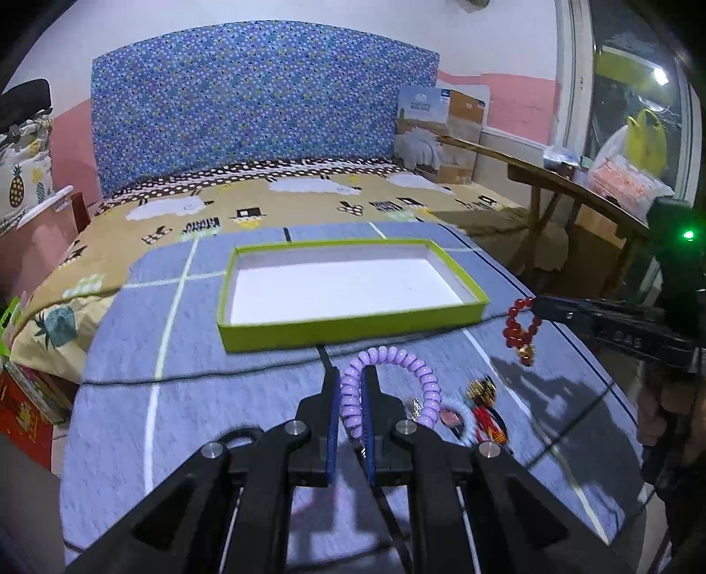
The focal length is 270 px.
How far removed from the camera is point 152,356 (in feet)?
0.688

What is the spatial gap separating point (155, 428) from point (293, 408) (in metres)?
0.116

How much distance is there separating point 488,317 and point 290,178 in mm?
1033

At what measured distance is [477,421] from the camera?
19.0 centimetres

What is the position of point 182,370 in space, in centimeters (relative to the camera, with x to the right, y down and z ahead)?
(-14.9, 6.0, 20.5)

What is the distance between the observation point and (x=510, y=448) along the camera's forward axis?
16.8 centimetres

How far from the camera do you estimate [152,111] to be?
786 millimetres

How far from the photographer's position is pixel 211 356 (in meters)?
0.224

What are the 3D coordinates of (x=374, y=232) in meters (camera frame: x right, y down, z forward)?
(0.044, -0.123, 0.460)

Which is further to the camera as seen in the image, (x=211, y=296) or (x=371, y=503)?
(x=211, y=296)

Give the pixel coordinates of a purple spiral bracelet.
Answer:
[397, 366]

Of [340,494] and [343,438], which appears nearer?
[340,494]

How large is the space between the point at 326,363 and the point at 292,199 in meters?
0.723

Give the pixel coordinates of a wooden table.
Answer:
(551, 181)

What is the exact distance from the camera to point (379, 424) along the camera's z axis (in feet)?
0.255

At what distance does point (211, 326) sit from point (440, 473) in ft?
0.848

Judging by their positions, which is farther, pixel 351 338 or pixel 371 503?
pixel 351 338

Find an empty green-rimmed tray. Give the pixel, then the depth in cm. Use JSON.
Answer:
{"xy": [353, 324], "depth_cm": 24.0}

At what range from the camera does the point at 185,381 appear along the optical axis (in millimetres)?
197

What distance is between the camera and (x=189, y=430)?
163 millimetres
